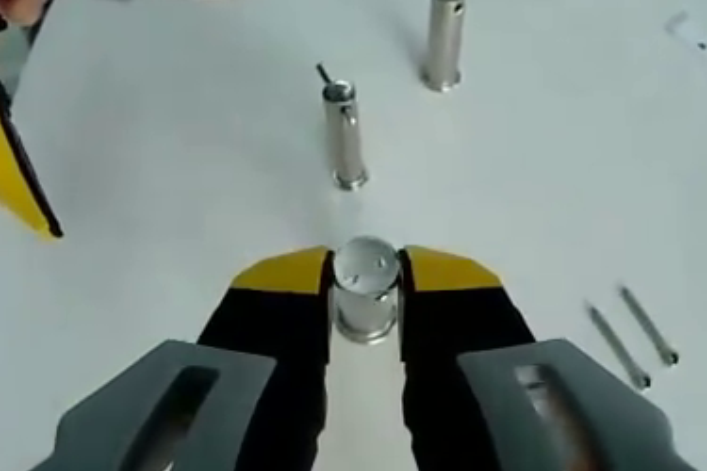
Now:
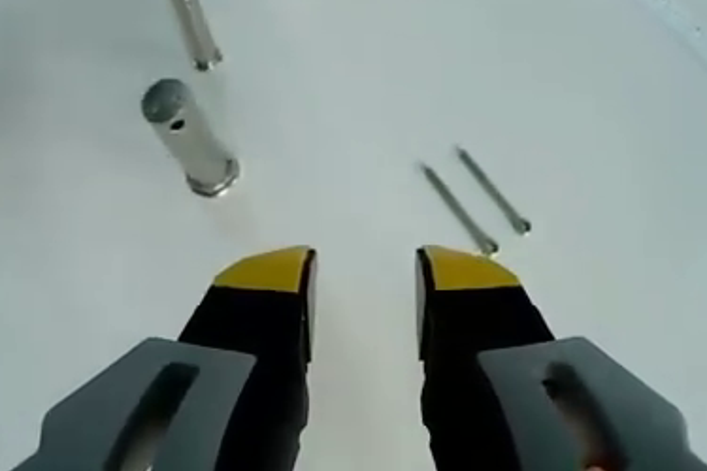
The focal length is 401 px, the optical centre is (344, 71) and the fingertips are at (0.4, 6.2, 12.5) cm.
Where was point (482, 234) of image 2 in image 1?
[637, 369]
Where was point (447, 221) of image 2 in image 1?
[607, 356]
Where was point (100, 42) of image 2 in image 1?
[215, 135]
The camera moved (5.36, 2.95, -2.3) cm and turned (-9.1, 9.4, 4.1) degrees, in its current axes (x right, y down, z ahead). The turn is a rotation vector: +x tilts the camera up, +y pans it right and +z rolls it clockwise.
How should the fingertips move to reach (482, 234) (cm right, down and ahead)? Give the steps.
Same point in image 1: (637, 369)
Lens distortion: too large to triangulate
Depth by eye ≈ 16.3 cm
Right of the camera ≈ 6.3 cm
Down from the camera ≈ 7.4 cm
From the fingertips = (right, down, depth) - fingertips = (6.3, 7.4, 16.3) - (0.4, 6.2, 12.5) = (5.9, 1.2, 3.8) cm
Would closing now pinch that exact spot? no
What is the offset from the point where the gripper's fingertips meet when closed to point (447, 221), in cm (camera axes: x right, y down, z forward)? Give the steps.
Same point in image 1: (607, 356)
Lens distortion: too large to triangulate
Depth by eye ≈ 16.8 cm
Right of the camera ≈ 4.7 cm
Down from the camera ≈ 6.8 cm
From the fingertips = (right, down, depth) - fingertips = (4.7, 6.8, 16.8) - (0.4, 6.2, 12.5) = (4.3, 0.6, 4.3) cm
Would closing now pinch that exact spot? no
